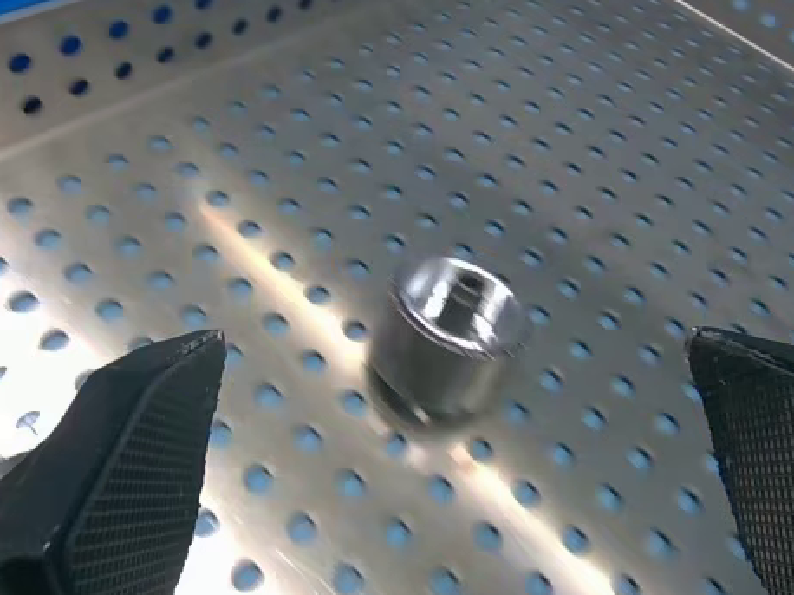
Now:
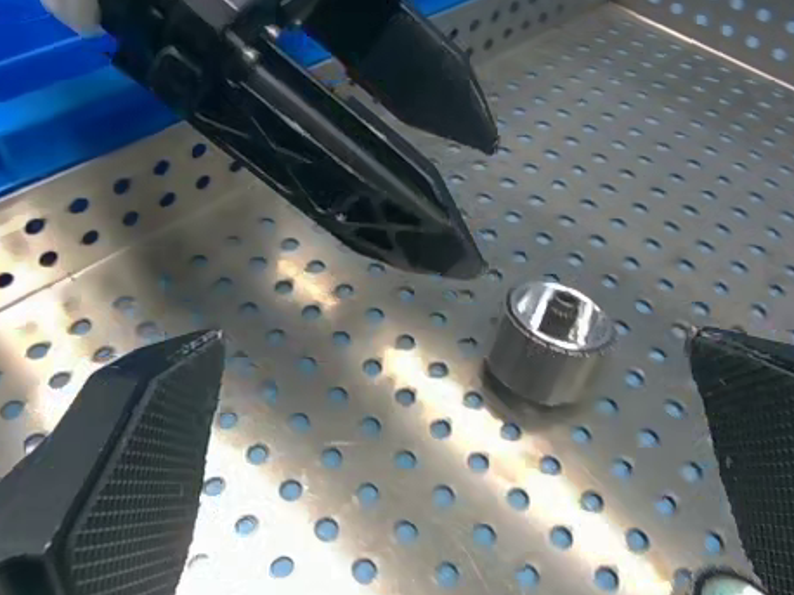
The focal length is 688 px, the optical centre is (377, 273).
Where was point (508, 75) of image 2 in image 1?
[437, 3]
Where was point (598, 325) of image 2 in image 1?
[509, 314]
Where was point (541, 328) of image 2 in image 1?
[437, 320]
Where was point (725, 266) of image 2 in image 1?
[665, 245]
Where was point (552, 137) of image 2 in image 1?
[480, 80]
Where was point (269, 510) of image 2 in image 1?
hidden
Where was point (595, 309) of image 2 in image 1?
[507, 294]
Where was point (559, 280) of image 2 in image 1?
[471, 253]
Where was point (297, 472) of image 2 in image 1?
hidden
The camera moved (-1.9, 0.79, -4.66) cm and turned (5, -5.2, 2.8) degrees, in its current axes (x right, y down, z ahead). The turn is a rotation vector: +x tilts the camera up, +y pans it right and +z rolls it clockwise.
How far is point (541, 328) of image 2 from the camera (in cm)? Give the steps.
Same point in image 1: (437, 320)
Lens distortion: small
With the camera's turn undone = (437, 320) rotated by (-5, 5.2, -2.8) degrees = (505, 377)
Disparity in y = 377 − 328 = 49 px
Pixels from centre = 377 − 273 = 104 px
Depth = (focal length × move down − pixels from centre × move ahead) / disparity = (688 × 0.79 − 104 × (-4.66)) / 49 = (543.52 − (-484.64)) / 49 = 1028.16 / 49 = 21.0 cm
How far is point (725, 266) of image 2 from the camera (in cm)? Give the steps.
Same point in image 1: (665, 245)
Lens distortion: small
With the camera's turn undone = (665, 245) rotated by (-5, 5.2, -2.8) degrees = (741, 289)
Disparity in y = 289 − 266 = 23 px
Pixels from centre = 289 − 273 = 16 px
Depth = (focal length × move down − pixels from centre × move ahead) / disparity = (688 × 0.79 − 16 × (-4.66)) / 23 = (543.52 − (-74.56)) / 23 = 618.08 / 23 = 26.9 cm
